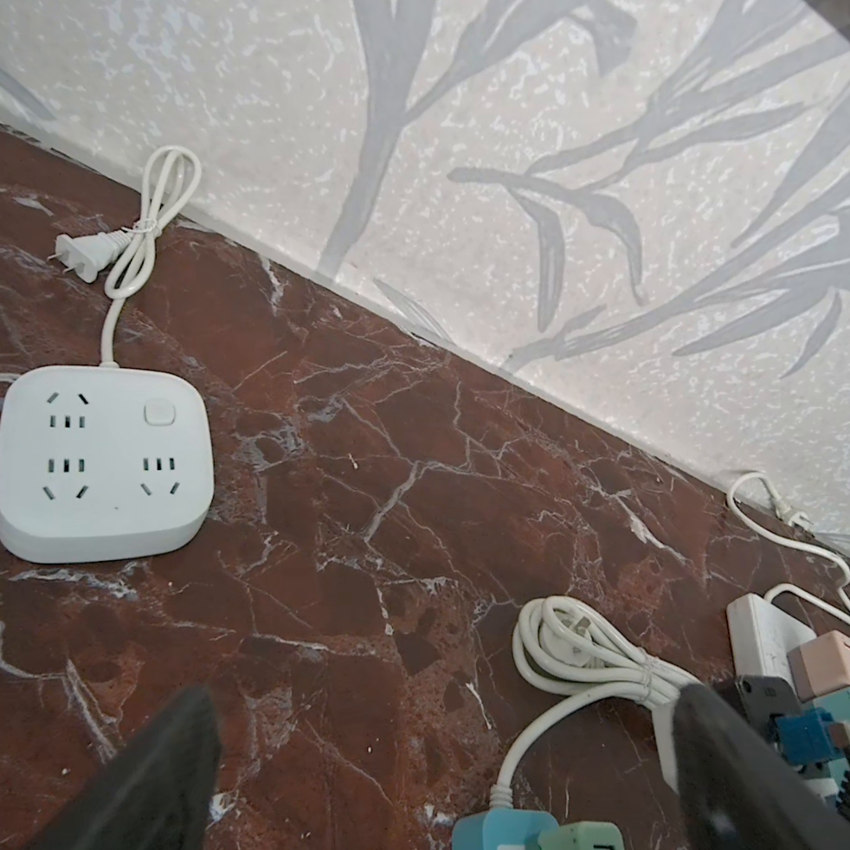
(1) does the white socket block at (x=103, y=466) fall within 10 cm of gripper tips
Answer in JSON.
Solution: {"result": false}
